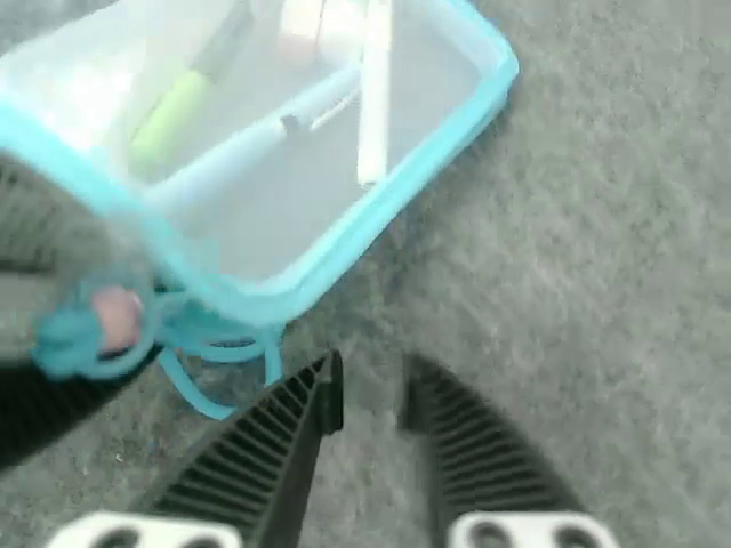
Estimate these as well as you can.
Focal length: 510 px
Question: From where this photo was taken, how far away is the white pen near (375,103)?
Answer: Roughly 243 millimeters.

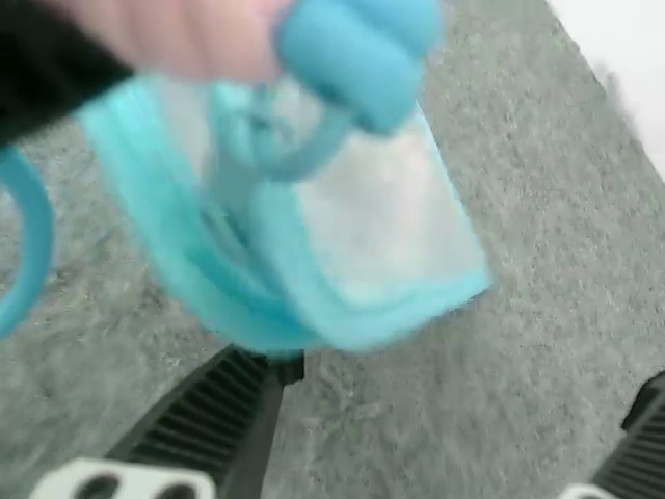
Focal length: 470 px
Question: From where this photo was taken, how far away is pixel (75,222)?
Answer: Roughly 219 millimeters.

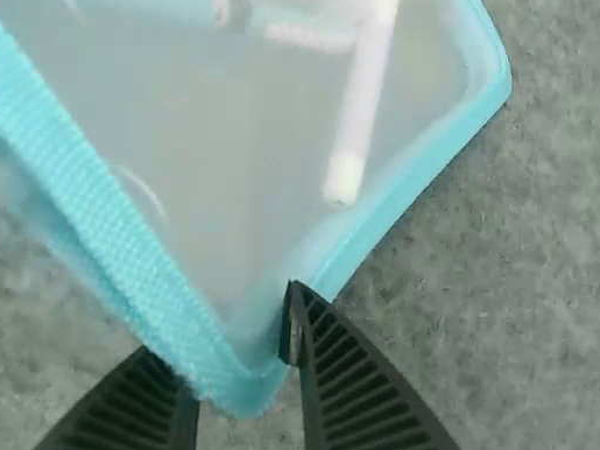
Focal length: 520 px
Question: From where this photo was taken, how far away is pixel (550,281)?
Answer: Roughly 223 millimeters.

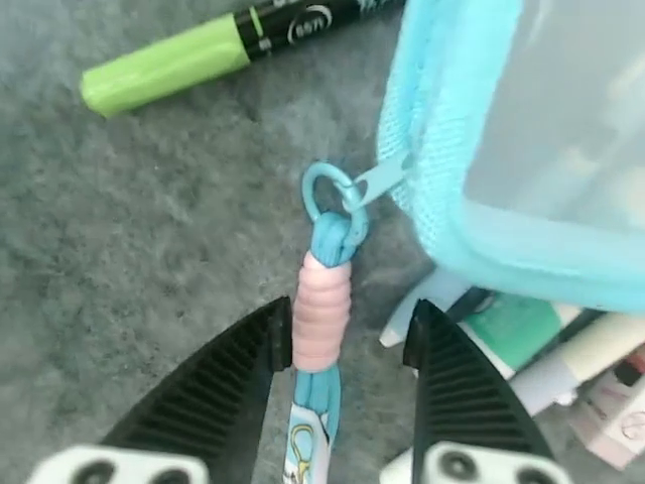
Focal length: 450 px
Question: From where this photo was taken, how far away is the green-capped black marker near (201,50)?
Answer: Roughly 108 millimeters.

